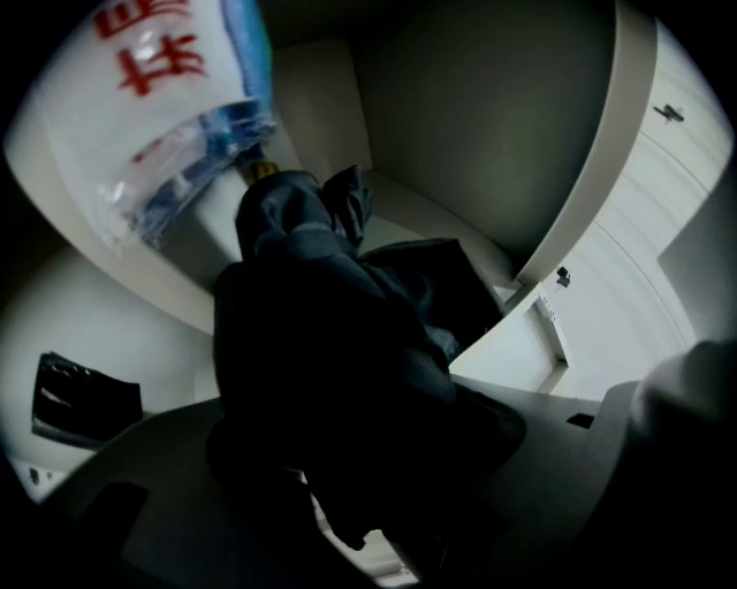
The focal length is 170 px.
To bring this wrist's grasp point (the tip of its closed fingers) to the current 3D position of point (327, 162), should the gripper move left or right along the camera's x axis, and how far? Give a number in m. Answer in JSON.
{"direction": "left", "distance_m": 0.095}

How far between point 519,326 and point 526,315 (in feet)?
0.047

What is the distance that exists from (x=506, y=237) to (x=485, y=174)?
0.074m

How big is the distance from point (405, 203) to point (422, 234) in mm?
82

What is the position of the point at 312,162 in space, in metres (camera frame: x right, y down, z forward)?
(-0.115, -0.262, 0.291)

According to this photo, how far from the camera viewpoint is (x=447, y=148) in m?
0.156

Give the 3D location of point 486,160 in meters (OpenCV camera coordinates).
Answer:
(0.112, -0.128, 0.124)

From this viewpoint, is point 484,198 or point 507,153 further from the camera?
point 484,198

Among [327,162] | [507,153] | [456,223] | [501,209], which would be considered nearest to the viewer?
[507,153]

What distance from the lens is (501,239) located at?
6.82 inches

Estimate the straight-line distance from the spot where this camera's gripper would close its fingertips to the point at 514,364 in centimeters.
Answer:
12.6

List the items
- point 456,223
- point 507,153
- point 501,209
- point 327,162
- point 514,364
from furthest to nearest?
point 327,162 > point 456,223 > point 501,209 > point 514,364 > point 507,153

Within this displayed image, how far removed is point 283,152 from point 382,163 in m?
0.194

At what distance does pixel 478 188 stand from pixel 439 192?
2.99 inches

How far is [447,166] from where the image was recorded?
0.577 ft

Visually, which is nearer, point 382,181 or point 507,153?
point 507,153

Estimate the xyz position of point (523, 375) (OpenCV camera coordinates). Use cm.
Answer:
(14.3, 7.7, 12.2)

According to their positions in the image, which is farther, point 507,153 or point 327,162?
point 327,162

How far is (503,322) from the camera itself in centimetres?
12.2

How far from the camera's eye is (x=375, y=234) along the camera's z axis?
0.227m

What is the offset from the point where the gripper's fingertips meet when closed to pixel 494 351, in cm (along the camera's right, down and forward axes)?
(10.2, -0.2, 2.1)

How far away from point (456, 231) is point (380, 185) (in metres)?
0.184

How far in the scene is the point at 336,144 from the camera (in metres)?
0.281

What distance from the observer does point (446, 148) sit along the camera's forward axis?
0.514ft

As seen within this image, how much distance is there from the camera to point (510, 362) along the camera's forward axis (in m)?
0.127

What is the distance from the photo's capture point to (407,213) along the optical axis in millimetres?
242
